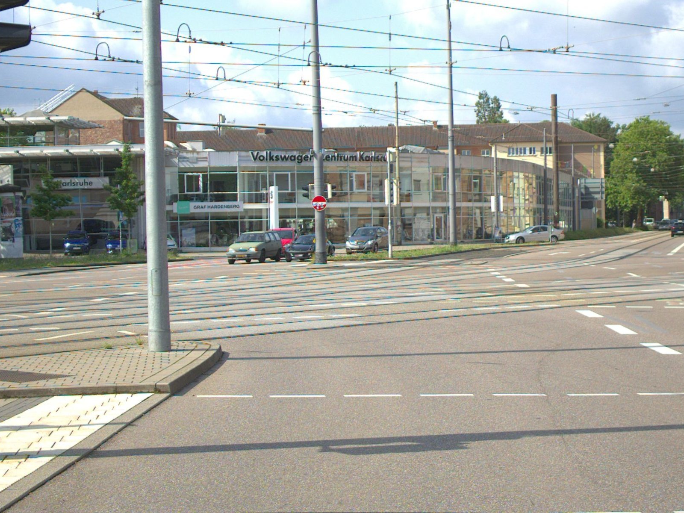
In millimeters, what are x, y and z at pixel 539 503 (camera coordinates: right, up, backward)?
(1125, -1394, -8325)

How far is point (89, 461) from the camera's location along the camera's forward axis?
9.70 metres

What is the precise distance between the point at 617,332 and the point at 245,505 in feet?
45.7

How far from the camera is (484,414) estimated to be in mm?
12381

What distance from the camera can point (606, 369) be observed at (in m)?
16.6

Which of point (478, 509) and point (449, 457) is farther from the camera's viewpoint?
point (449, 457)

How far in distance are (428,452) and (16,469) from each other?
283 cm

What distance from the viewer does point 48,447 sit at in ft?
33.6

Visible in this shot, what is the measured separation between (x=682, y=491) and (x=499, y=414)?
3698mm

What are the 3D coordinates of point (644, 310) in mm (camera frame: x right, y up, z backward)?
(5351, -952, -25933)

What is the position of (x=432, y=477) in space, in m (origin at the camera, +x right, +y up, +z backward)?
(0.57, -1.39, -9.24)

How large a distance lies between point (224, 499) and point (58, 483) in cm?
108

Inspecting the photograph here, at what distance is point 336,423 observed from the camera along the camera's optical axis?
11.7 metres

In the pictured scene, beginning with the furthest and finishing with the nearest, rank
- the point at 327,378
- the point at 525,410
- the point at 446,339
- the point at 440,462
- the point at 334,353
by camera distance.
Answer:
the point at 446,339
the point at 334,353
the point at 327,378
the point at 525,410
the point at 440,462

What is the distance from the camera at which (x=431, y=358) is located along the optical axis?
1774 centimetres

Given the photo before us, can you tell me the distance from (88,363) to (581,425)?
6.03 meters

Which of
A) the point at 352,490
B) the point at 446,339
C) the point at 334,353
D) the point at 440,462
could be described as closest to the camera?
the point at 352,490

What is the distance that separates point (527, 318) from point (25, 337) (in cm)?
811

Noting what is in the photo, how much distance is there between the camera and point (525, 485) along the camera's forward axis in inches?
350

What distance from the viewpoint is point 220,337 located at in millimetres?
20676

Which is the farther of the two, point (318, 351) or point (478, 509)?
point (318, 351)

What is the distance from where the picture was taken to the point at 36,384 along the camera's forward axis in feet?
44.9

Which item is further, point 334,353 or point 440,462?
point 334,353
